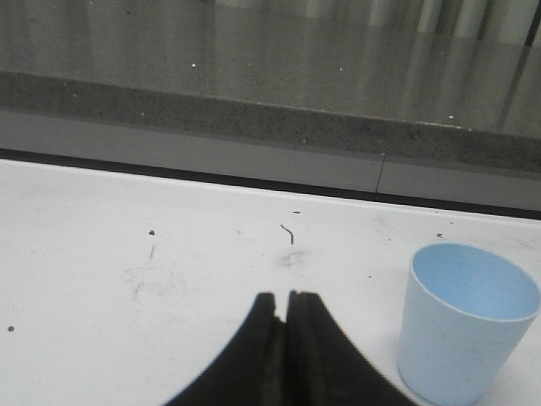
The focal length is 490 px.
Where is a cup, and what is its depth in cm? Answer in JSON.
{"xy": [465, 323], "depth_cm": 26.5}
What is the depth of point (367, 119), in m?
0.495
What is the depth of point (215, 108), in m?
0.497
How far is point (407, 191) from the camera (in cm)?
54.1
